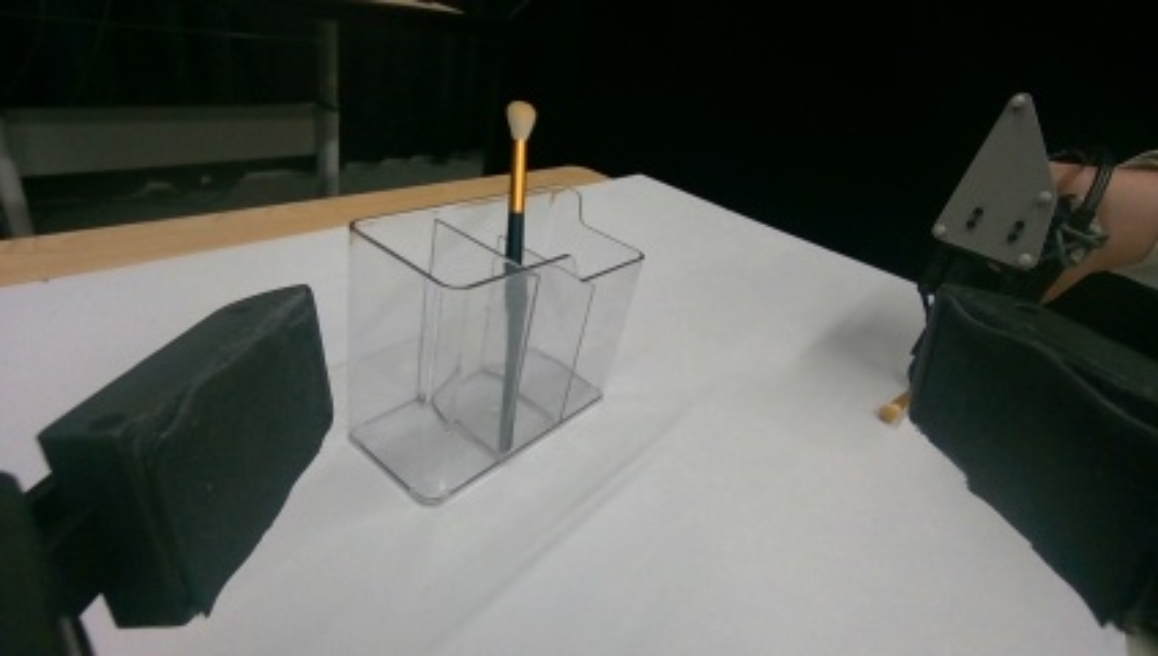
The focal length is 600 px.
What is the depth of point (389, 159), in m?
2.576
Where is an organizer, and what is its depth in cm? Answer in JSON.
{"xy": [484, 334], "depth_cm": 21.5}
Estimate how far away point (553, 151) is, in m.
1.490
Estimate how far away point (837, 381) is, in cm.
40.4
